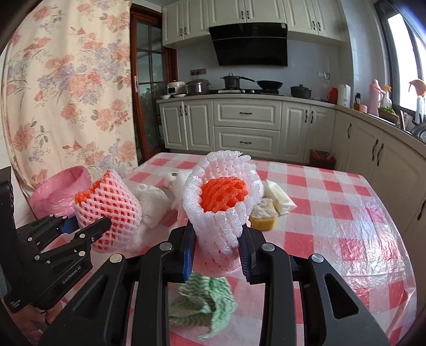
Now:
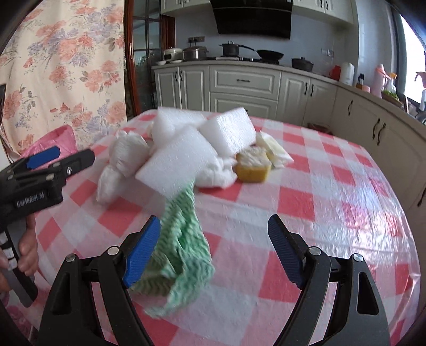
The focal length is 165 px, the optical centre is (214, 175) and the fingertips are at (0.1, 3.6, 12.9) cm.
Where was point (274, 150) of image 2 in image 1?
[280, 199]
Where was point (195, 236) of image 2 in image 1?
[219, 280]
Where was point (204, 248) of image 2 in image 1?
[227, 288]
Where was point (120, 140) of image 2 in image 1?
[143, 196]
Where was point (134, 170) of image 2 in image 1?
[158, 222]
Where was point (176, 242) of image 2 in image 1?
[207, 287]
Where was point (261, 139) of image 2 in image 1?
[268, 188]
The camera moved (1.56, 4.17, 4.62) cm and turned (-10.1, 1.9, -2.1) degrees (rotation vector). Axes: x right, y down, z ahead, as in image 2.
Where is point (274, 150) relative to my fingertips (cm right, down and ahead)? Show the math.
Same point in image 1: (280, 199)
Lens distortion: too large to triangulate
Estimated depth ≈ 28.1 cm
Right of the camera ≈ 11.0 cm
Down from the camera ≈ -4.6 cm
Offset = (right, down, depth) - fingertips = (11.0, -4.6, 28.1) - (0.1, 3.6, 12.9) = (10.9, -8.2, 15.2) cm
Would closing now pinch that exact spot? no
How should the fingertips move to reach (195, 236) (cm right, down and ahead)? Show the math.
Same point in image 1: (219, 280)
Lens distortion: too large to triangulate
Estimated depth ≈ 15.8 cm
Right of the camera ≈ -1.9 cm
Down from the camera ≈ 6.1 cm
Offset = (right, down, depth) - fingertips = (-1.9, 6.1, 15.8) - (0.1, 3.6, 12.9) = (-2.0, 2.5, 2.9) cm
Would closing now pinch that exact spot? no
